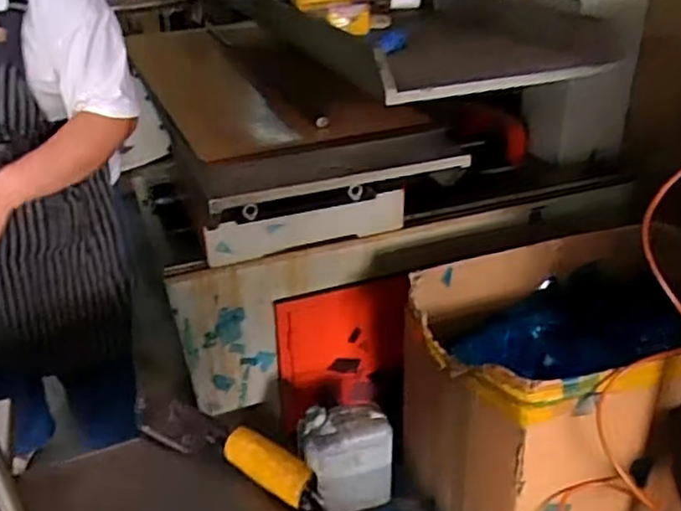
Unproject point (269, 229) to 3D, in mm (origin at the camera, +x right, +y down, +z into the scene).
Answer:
(-154, -57, 1430)

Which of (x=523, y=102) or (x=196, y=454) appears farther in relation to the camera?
(x=523, y=102)

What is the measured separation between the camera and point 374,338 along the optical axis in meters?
1.730

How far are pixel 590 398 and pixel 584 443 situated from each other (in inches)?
4.42

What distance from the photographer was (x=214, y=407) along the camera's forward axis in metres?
1.662

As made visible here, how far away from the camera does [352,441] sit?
148.1 centimetres

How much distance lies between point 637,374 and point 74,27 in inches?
42.31

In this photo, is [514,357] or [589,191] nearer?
[514,357]

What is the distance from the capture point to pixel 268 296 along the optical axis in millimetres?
1575

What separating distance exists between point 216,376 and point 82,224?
595 mm

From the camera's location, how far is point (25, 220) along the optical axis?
1.109 m

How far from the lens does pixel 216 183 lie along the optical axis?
45.88 inches

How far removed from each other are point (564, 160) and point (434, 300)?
1236 millimetres

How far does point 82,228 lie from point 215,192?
10.00 inches

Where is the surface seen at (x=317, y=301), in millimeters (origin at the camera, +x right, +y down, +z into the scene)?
(-58, 110, 1629)

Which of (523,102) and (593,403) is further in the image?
(523,102)

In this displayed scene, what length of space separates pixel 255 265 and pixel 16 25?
71.6cm

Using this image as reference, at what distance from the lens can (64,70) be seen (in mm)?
981

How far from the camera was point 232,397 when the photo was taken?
1666 millimetres

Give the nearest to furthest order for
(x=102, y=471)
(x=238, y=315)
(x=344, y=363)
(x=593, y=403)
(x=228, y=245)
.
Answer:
(x=102, y=471)
(x=593, y=403)
(x=228, y=245)
(x=238, y=315)
(x=344, y=363)

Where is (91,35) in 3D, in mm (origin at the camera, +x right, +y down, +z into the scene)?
(-380, -336, 989)

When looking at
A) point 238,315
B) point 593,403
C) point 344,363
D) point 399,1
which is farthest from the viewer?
point 399,1

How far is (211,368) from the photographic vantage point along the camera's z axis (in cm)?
161.4
